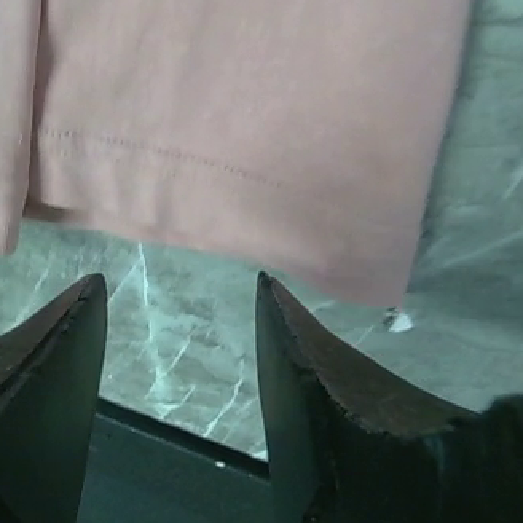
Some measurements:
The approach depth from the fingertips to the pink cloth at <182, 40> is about 7.1 centimetres.
